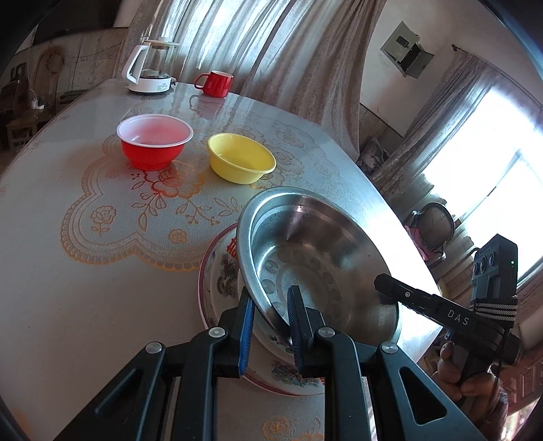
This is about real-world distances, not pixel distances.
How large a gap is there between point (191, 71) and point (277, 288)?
1851 millimetres

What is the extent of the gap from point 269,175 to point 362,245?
0.736 feet

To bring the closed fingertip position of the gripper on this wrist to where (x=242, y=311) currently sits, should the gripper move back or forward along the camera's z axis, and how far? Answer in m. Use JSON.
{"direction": "back", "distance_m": 0.038}

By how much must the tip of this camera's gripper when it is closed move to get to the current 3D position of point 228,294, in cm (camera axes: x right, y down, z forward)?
(-3.4, 1.2, 3.3)

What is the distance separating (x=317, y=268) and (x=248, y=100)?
73.0 centimetres

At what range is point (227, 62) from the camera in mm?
1247

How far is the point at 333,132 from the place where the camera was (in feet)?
5.736

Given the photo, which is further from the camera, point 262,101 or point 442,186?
point 442,186

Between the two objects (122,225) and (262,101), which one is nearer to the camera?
(122,225)

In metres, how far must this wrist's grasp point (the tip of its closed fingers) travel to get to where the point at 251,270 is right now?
0.023

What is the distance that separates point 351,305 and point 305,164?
0.380m

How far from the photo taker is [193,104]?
0.463 metres

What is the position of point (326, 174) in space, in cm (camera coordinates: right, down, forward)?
(14.5, -16.1, 50.9)

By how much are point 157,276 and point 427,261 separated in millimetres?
2194

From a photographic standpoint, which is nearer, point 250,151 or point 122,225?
point 122,225

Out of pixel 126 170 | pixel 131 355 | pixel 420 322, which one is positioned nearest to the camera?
pixel 131 355

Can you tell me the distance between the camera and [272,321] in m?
0.102

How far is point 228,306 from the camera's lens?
0.156m

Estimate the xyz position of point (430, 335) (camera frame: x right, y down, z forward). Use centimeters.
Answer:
(34.5, 21.2, 31.0)

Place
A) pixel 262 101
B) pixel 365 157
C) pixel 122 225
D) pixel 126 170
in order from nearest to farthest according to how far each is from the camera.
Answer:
1. pixel 122 225
2. pixel 126 170
3. pixel 262 101
4. pixel 365 157

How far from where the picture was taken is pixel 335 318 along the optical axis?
18.9cm

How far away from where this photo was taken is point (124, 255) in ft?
0.559

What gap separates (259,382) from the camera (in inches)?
5.01

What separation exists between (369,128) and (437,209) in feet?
4.572

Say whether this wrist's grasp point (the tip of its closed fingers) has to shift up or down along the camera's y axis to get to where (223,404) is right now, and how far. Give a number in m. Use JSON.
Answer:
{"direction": "down", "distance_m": 0.106}

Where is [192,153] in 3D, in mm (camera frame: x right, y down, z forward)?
(-132, -143, 321)

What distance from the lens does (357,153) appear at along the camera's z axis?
2.011m
